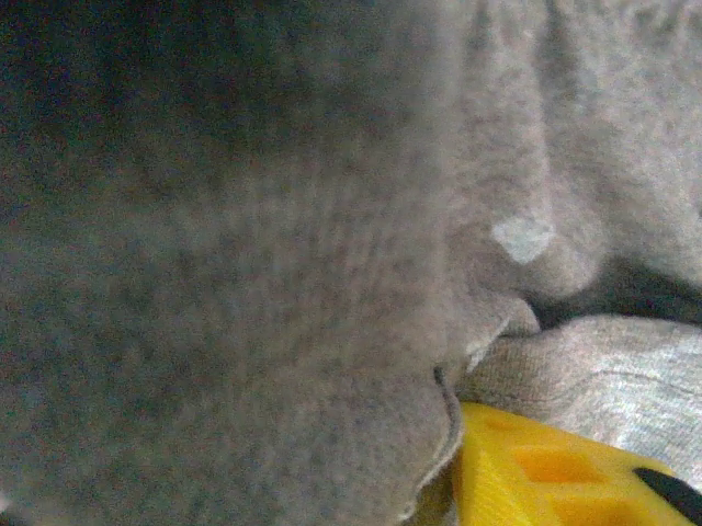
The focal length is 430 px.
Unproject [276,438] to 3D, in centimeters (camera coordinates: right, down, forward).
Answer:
(-1.3, 2.9, 7.1)

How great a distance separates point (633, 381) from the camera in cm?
11.4

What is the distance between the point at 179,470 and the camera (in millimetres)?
65

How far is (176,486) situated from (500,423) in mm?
55

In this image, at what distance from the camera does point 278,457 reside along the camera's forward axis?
0.07 m

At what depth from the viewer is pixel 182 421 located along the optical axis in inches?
2.61

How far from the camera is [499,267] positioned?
10.5 centimetres

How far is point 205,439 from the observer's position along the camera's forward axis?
68 mm

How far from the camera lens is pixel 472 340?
0.313 ft

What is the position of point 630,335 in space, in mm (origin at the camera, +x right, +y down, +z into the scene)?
(73, 19, 114)

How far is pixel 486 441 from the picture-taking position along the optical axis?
71 mm

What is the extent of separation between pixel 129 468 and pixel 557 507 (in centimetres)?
5.9

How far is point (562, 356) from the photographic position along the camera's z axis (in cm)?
10.7

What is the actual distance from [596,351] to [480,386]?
0.04m

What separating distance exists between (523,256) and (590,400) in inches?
1.71

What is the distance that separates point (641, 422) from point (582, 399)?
0.064 feet

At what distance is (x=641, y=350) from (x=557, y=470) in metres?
0.06

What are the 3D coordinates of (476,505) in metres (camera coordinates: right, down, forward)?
(0.019, 0.039, 0.068)
